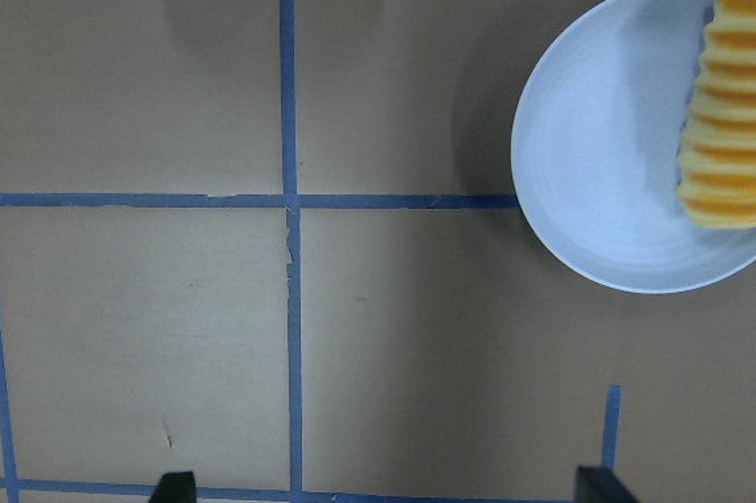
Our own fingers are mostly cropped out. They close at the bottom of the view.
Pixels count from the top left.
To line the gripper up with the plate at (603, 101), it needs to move 170 mm to the right.
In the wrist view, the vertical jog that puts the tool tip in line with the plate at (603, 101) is 136 mm up.
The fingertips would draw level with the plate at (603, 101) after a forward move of 281 mm.
